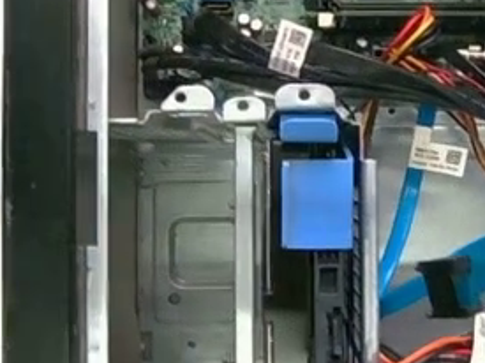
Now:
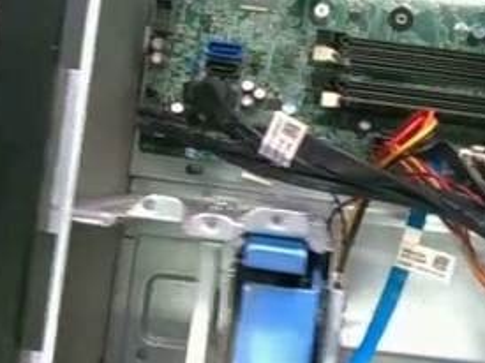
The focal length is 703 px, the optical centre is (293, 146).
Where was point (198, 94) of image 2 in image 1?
[200, 23]
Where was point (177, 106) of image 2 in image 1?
[177, 47]
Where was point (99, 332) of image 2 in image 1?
[130, 279]
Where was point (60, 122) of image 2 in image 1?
[87, 24]
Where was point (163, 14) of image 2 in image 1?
out of view
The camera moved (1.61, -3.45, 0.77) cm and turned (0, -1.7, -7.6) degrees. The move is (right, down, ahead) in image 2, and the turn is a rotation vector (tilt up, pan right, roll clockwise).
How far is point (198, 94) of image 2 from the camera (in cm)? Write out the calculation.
Same point in image 1: (200, 23)
Lens distortion: small
Corrected for the turn = (200, 23) rotated by (0, 1.7, 7.6) degrees = (238, 14)
Disparity in y = 14 − 94 = -80 px
Pixels from centre = 14 − 146 = -132 px
Depth = (focal length × move down − pixels from centre × move ahead) ÷ disparity = (703 × (-3.45) − (-132) × 0.77) ÷ (-80) = (-2425.35 − (-101.64)) ÷ (-80) = -2323.71 ÷ (-80) = 29.0 cm
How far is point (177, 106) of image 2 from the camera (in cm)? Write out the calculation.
Same point in image 1: (177, 47)
Lens distortion: small
Corrected for the turn = (177, 47) rotated by (0, 1.7, 7.6) degrees = (212, 34)
Disparity in y = 34 − 106 = -72 px
Pixels from centre = 34 − 146 = -112 px
Depth = (focal length × move down − pixels from centre × move ahead) ÷ disparity = (703 × (-3.45) − (-112) × 0.77) ÷ (-72) = (-2425.35 − (-86.24)) ÷ (-72) = -2339.11 ÷ (-72) = 32.5 cm
